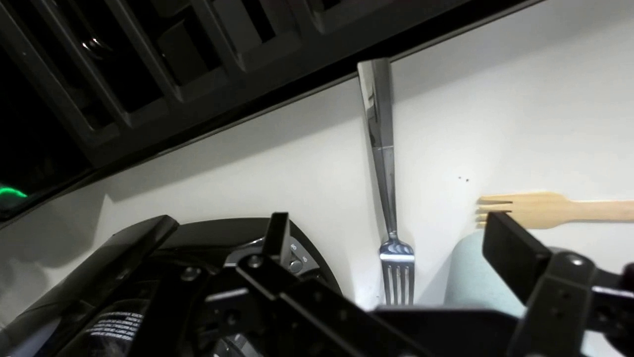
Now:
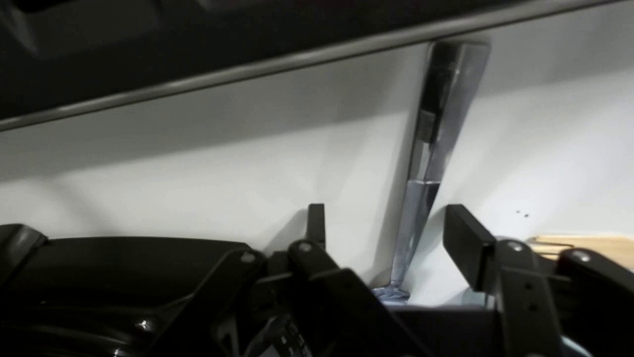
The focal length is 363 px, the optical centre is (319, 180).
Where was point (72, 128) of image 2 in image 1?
[194, 148]
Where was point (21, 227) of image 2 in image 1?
[166, 216]
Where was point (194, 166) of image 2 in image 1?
[255, 165]
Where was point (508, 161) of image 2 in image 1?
[438, 139]
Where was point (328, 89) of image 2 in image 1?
[319, 108]
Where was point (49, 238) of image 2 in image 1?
[180, 223]
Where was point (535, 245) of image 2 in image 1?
[481, 204]
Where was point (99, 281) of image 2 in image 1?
[204, 240]
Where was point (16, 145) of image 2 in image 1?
[167, 162]
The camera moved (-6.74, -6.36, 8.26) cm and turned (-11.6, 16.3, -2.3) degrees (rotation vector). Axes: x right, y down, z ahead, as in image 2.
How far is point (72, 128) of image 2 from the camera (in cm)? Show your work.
Match in image 1: (194, 148)
Lens distortion: small
Without the rotation = (194, 148) rotated by (11.6, -16.3, 2.3) degrees = (56, 51)
Shift in y = 51 − 128 = -77 px
Pixels from centre = 51 − 180 = -129 px
Depth = (focal length × move down − pixels from centre × move ahead) ÷ shift = (363 × (-6.36) − (-129) × 8.26) ÷ (-77) = (-2308.68 − (-1065.54)) ÷ (-77) = -1243.14 ÷ (-77) = 16.1 cm
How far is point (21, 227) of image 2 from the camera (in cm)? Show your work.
Match in image 1: (166, 216)
Lens distortion: small
Without the rotation = (166, 216) rotated by (11.6, -16.3, 2.3) degrees = (23, 132)
Shift in y = 132 − 227 = -95 px
Pixels from centre = 132 − 180 = -48 px
Depth = (focal length × move down − pixels from centre × move ahead) ÷ shift = (363 × (-6.36) − (-48) × 8.26) ÷ (-95) = (-2308.68 − (-396.48)) ÷ (-95) = -1912.2 ÷ (-95) = 20.1 cm
